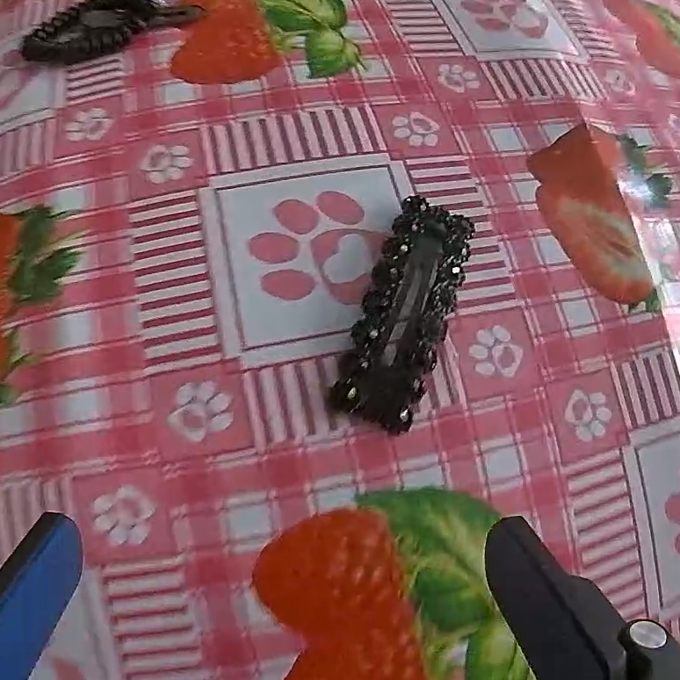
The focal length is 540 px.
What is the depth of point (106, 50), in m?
0.200
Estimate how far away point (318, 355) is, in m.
0.169
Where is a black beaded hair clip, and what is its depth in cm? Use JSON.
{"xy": [408, 302], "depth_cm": 16.5}
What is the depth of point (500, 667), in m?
0.144
